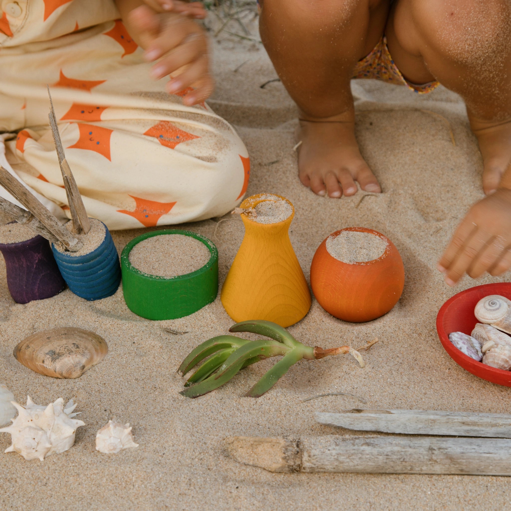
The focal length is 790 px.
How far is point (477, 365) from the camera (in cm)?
53.1
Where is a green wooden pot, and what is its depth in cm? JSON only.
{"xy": [169, 288], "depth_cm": 58.2}
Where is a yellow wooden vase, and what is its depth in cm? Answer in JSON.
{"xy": [265, 273], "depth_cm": 58.1}
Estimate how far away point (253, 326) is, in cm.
56.1
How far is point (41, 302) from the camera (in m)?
0.610
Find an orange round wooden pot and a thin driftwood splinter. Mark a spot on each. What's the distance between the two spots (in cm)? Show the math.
Orange round wooden pot: at (357, 282), depth ≈ 57.0 cm
Thin driftwood splinter: at (69, 180), depth ≈ 56.9 cm
Difference across the image ≈ 22.0 cm
Depth difference = 57.0 − 56.9 = 0.1 cm
Straight-line distance = √(difference across the image² + depth difference²) = √(22.0² + 0.1²) = 22.0 cm
